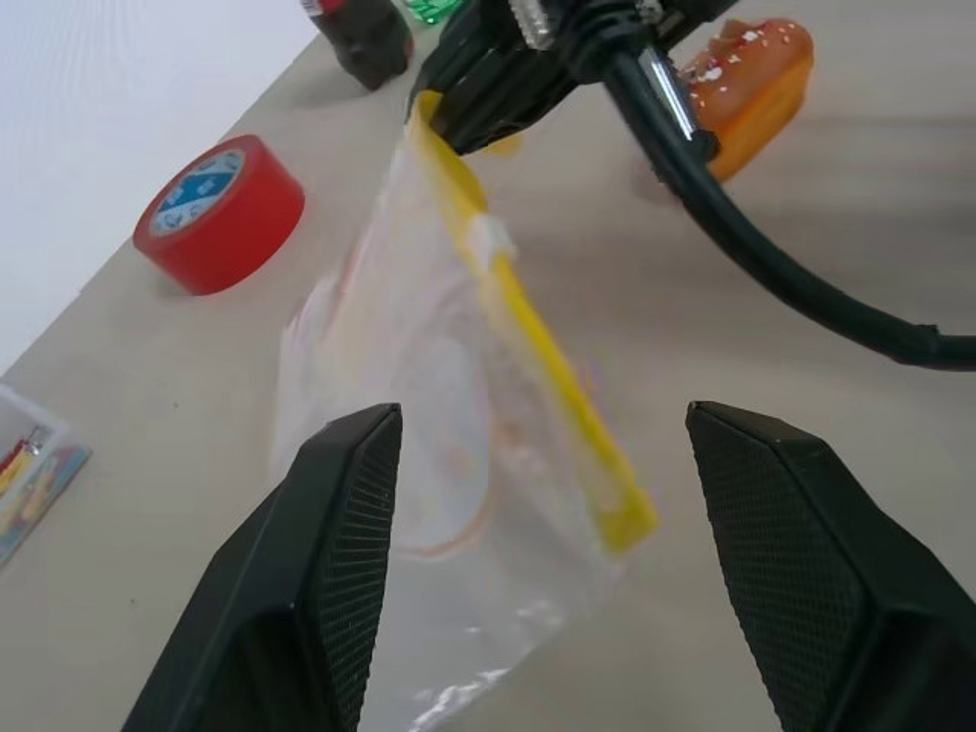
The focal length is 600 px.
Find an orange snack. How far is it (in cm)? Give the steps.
Location: (748, 83)
Endpoints: (708, 50), (783, 126)
Size in pixels = √((783 − 708)² + (126 − 50)²) = 107 px
True size ≈ 4.3 cm
Depth = focal length × true size / size in pixels = 600 × 4.3 / 107 = 24.1 cm
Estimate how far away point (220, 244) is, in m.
0.389
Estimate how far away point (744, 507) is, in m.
0.083
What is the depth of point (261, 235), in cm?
40.4
